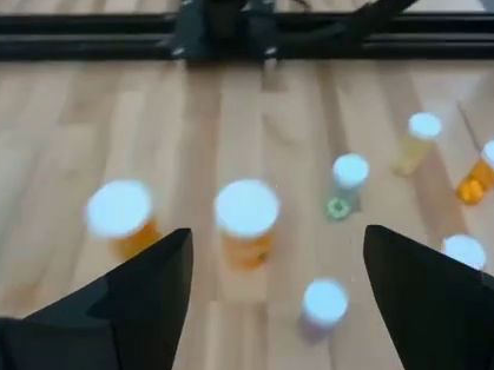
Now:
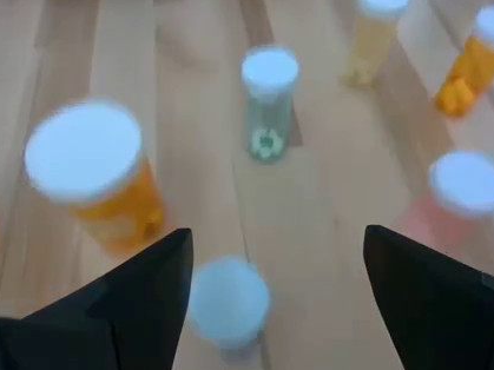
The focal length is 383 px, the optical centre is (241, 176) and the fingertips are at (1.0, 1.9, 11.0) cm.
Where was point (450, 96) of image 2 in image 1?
[466, 191]
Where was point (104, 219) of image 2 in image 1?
[247, 249]
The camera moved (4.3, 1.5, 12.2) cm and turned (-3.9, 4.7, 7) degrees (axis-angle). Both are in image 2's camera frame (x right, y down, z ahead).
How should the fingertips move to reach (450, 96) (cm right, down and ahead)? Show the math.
Same point in image 1: (466, 191)
Lens distortion: small
With the camera's turn undone = (466, 191) rotated by (3.9, -4.7, -7) degrees = (425, 140)
Disparity in y = 140 - 96 = 44 px
Pixels from centre = 140 - 176 = -36 px
Depth = (focal length * move down - pixels from centre * move ahead) / disparity = (383 * 1.5 - (-36) * 12.2) / 44 = (574.5 - (-439.2)) / 44 = 1013.7 / 44 = 23.0 cm
Right of the camera ≈ 12.7 cm
Down from the camera ≈ -4.9 cm
From the fingertips = (right, down, depth) - fingertips = (12.7, -4.9, 23.0) - (1.0, 1.9, 11.0) = (11.7, -6.8, 12.0) cm
Between the fingers? no
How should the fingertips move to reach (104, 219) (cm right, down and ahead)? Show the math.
Same point in image 1: (247, 249)
Lens distortion: small
With the camera's turn undone = (247, 249) rotated by (3.9, -4.7, -7) degrees = (223, 223)
Disparity in x = 223 - 104 = 119 px
Pixels from centre = 223 - 241 = -18 px
Depth = (focal length * move right - pixels from centre * move ahead) / disparity = (383 * 4.3 - (-18) * 12.2) / 119 = (1646.9 - (-219.6)) / 119 = 1866.5 / 119 = 15.7 cm
Right of the camera = (x - centre x) * depth / focal length = (104 - 241) * 15.7 / 383 = -5.6 cm
Down from the camera = (y - centre y) * depth / focal length = (219 - 176) * 15.7 / 383 = 1.8 cm
From the fingertips = (right, down, depth) - fingertips = (-5.6, 1.8, 15.7) - (1.0, 1.9, 11.0) = (-6.6, -0.1, 4.7) cm
Between the fingers? no
